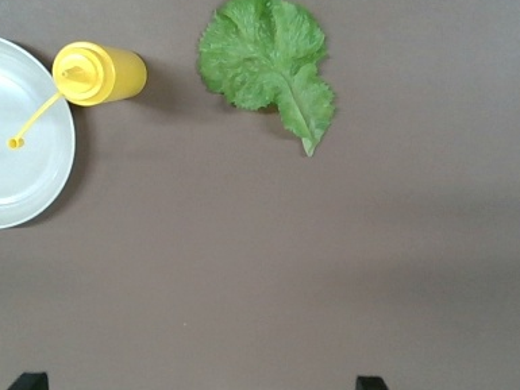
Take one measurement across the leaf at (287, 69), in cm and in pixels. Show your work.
True span: about 14.3 cm
Opposite edges: (212, 20), (333, 99)
Span in pixels = sqrt((333 - 212)^2 + (99 - 20)^2) = 145 px
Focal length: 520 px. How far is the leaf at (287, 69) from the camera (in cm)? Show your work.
Depth = focal length * true span / span in pixels = 520 * 14.3 / 145 = 51.3 cm
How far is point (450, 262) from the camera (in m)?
0.566
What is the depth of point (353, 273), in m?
0.571
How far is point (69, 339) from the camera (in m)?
0.598
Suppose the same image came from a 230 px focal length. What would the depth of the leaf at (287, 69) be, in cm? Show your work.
Depth = focal length * true span / span in pixels = 230 * 14.3 / 145 = 22.7 cm
